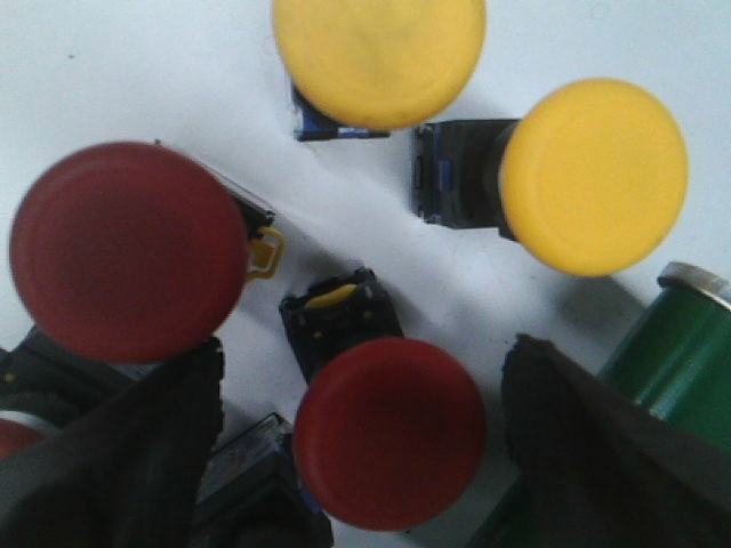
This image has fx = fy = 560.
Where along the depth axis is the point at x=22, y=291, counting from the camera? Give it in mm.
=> 92
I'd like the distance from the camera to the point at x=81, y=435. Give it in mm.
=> 77
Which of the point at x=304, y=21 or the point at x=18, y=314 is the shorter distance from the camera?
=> point at x=304, y=21
